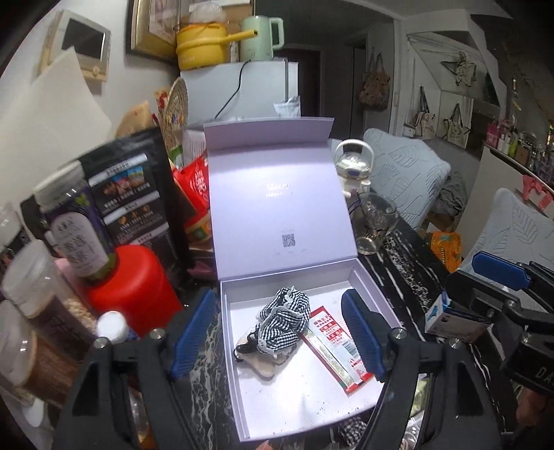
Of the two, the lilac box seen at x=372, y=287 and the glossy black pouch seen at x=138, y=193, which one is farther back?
the lilac box
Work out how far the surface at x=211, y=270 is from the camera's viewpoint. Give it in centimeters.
approx. 34.5cm
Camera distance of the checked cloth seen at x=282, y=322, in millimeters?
approx. 245mm
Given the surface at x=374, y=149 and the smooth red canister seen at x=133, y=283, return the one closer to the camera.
the smooth red canister seen at x=133, y=283
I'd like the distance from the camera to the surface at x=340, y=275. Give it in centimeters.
approx. 34.7cm
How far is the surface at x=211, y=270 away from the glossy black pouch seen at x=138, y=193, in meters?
approx. 0.176m
